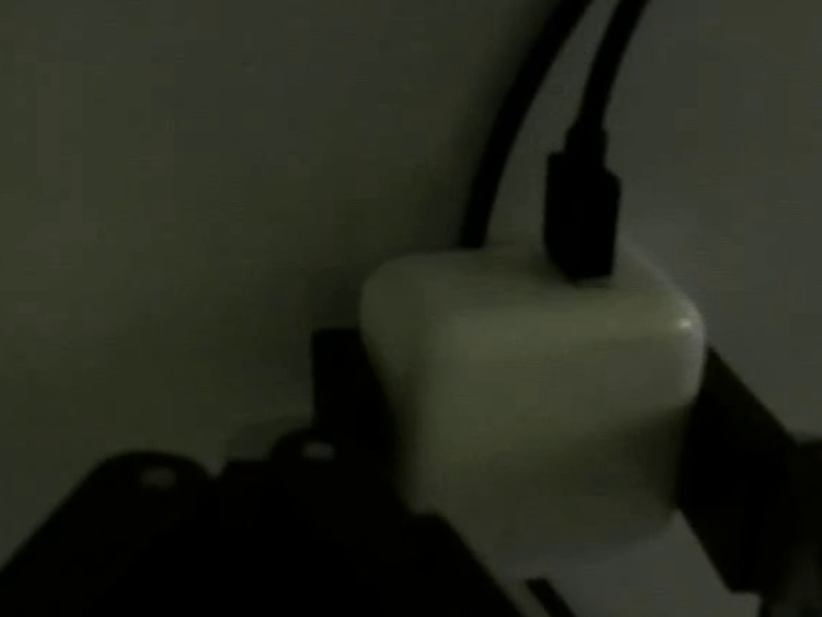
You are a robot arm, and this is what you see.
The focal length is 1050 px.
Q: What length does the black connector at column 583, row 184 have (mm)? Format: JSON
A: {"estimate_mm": 22}
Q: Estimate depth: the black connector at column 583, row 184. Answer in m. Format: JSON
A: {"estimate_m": 0.140}
